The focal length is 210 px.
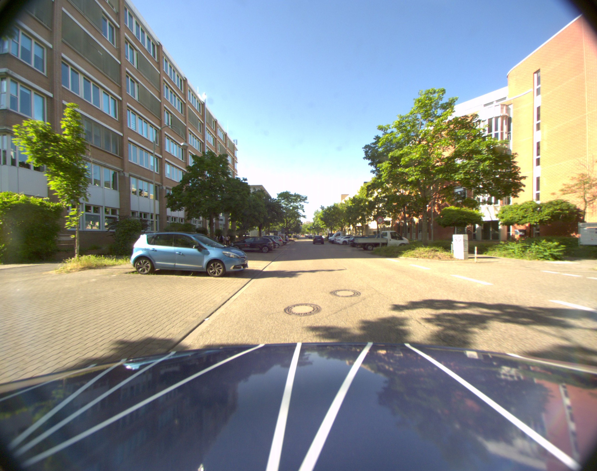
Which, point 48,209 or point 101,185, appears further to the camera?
point 101,185

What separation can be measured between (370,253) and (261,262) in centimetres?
946

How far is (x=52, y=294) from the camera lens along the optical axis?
5332 mm

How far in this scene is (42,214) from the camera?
10738 mm

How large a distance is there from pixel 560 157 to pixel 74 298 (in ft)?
110

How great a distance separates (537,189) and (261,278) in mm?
31912

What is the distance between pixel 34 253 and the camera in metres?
10.9

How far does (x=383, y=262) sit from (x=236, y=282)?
833 cm

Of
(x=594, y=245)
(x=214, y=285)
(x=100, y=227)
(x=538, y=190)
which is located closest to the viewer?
(x=214, y=285)

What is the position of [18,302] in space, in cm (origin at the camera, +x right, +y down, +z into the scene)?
(-627, 144, 467)

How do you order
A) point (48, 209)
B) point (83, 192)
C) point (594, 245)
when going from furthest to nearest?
point (594, 245) > point (48, 209) > point (83, 192)

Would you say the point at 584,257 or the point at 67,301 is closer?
the point at 67,301

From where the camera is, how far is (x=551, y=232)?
65.0ft

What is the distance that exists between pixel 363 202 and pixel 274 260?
2682cm

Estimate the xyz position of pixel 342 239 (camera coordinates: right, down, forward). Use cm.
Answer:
(705, 32, 3426)

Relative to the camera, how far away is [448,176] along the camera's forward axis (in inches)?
455

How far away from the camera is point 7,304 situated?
457 cm

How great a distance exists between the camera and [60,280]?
7.03m

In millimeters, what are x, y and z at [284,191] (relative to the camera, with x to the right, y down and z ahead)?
(-3953, -12427, 55925)

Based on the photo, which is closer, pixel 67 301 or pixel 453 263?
pixel 67 301

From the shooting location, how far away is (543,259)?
11727 mm

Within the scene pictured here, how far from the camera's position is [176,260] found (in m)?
7.62

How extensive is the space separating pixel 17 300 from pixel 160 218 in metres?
23.1
